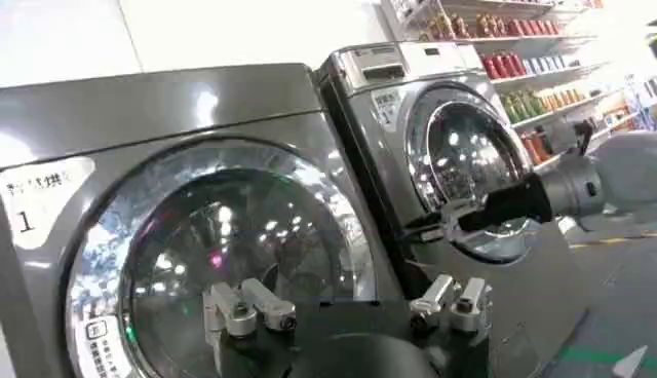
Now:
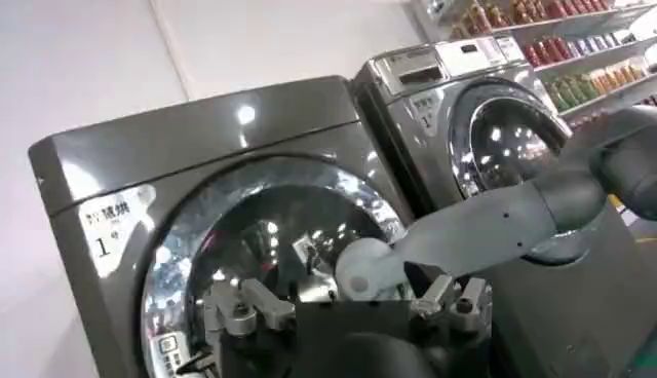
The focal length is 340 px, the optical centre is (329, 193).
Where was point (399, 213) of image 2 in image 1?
[356, 209]
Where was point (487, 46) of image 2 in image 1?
[449, 52]
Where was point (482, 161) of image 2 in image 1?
[439, 163]
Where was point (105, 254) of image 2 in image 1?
[28, 229]
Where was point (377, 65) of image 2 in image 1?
[342, 57]
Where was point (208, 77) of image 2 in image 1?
[168, 55]
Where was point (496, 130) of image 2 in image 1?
[453, 135]
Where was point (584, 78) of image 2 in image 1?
[535, 95]
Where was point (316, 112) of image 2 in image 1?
[278, 98]
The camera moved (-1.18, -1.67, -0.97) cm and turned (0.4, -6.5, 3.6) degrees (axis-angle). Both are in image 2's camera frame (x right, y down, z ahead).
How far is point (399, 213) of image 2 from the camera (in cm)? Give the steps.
Same point in image 1: (356, 209)
Lens distortion: small
With the camera's turn undone = (356, 209) rotated by (-0.4, 6.5, -3.6) degrees = (396, 209)
Shift in y = 209 - 213 = -4 px, too small to triangulate
Depth ≈ 80.6 cm
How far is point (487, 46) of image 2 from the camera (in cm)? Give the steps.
Same point in image 1: (449, 52)
Lens distortion: small
With the camera's turn undone = (449, 52) rotated by (-0.4, 6.5, -3.6) degrees = (484, 39)
Shift in y = 39 - 46 = -7 px, too small to triangulate
Depth ≈ 109.0 cm
